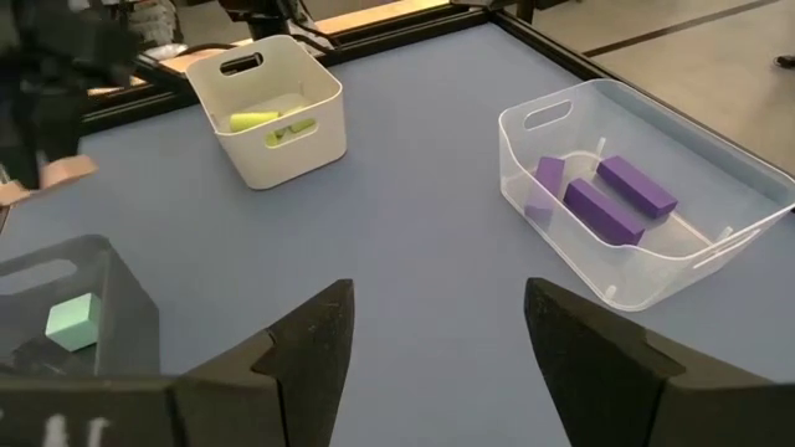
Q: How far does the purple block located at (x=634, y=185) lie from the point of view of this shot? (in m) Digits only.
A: 0.372
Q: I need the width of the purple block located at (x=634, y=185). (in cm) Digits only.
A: 2.9
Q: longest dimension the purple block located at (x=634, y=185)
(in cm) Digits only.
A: 7.7
